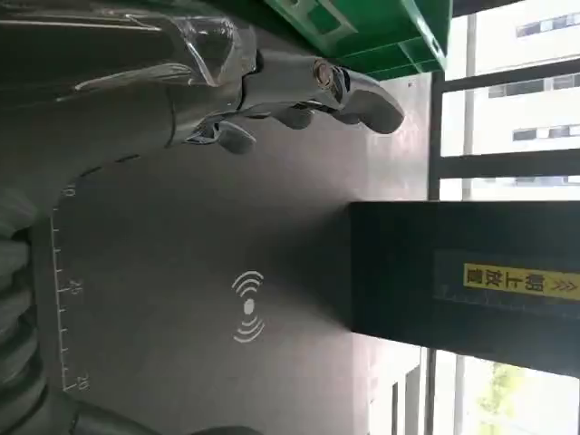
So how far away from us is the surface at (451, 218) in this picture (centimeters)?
~32.5 cm
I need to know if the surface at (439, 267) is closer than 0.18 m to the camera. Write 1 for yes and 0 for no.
0
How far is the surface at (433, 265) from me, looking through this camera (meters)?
~0.335 m
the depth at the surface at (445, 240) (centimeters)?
~32.8 cm
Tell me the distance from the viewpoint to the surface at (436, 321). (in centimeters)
~33.4 cm
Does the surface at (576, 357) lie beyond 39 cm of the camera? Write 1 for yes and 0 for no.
0
